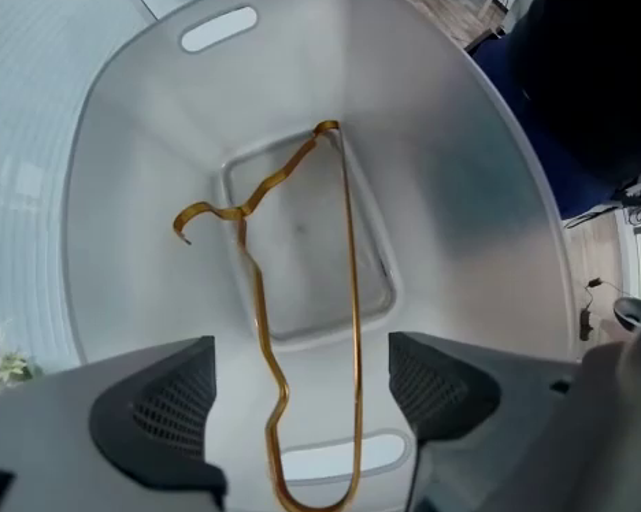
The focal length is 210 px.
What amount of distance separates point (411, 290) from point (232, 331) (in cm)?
27.4

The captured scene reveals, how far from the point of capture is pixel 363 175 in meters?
0.29

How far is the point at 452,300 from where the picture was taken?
0.28 meters

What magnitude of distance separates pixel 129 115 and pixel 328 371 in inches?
15.95

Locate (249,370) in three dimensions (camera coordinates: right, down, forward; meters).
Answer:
(-0.108, 0.181, 0.294)

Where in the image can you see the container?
[143, 138]

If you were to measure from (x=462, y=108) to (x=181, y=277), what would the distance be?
0.40 m

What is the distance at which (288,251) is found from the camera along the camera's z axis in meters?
0.30

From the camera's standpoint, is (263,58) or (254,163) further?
(254,163)

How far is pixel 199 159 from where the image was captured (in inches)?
10.48

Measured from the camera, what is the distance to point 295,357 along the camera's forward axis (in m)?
0.29

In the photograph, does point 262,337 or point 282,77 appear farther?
point 262,337

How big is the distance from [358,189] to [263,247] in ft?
0.55

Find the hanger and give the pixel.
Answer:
[349, 301]

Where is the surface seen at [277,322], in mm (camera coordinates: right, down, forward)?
(-64, 102, 304)

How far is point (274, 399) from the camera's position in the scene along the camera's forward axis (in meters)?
0.29

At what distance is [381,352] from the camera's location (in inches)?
11.12

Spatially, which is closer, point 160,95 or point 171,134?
point 160,95

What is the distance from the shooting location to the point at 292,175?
305mm
